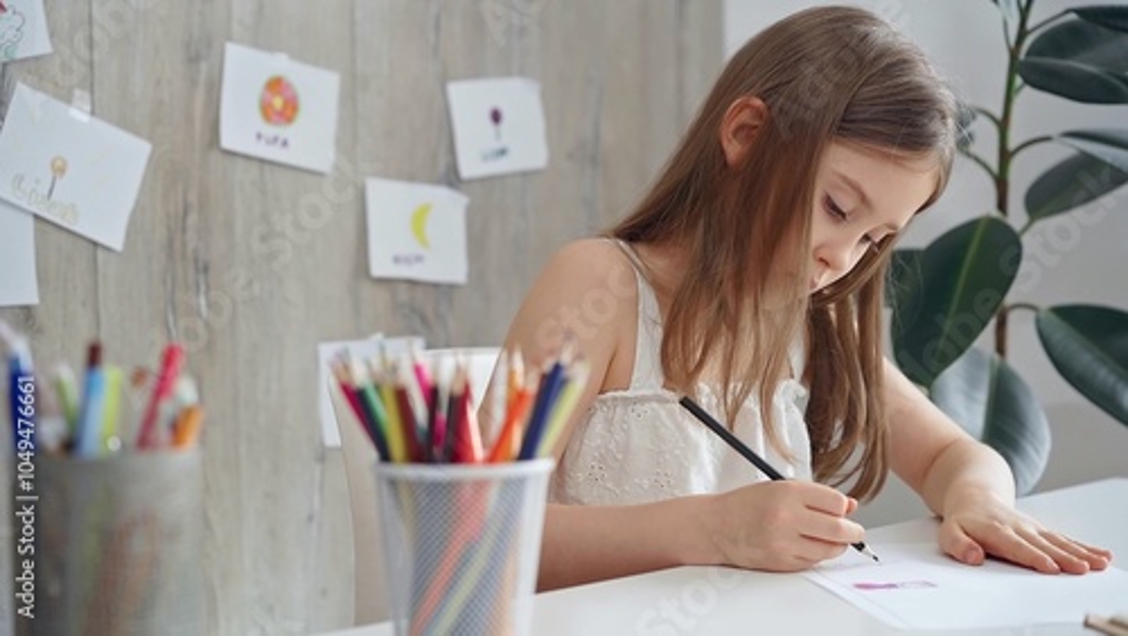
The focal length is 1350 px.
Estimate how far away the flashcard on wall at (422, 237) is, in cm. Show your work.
Edge pixels: (416, 182), (416, 280)
True size ≈ 16.6 cm
Apparent size = 280 − 182 = 98 px
Depth = focal length × true size / apparent size = 1350 × 16.6 / 98 = 228.7 cm
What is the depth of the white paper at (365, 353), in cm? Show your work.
Edge pixels: (420, 336), (326, 447)
True size ≈ 23.5 cm
Apparent size = √((420 − 326)² + (447 − 336)²) = 145 px
Depth = focal length × true size / apparent size = 1350 × 23.5 / 145 = 218.8 cm
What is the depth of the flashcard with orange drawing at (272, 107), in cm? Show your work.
Edge pixels: (226, 43), (329, 172)
True size ≈ 25.8 cm
Apparent size = √((329 − 226)² + (172 − 43)²) = 165 px
Depth = focal length × true size / apparent size = 1350 × 25.8 / 165 = 211.1 cm
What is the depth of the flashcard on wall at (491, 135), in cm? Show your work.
Edge pixels: (492, 77), (505, 175)
True size ≈ 17.2 cm
Apparent size = √((505 − 492)² + (175 − 77)²) = 99 px
Depth = focal length × true size / apparent size = 1350 × 17.2 / 99 = 234.5 cm
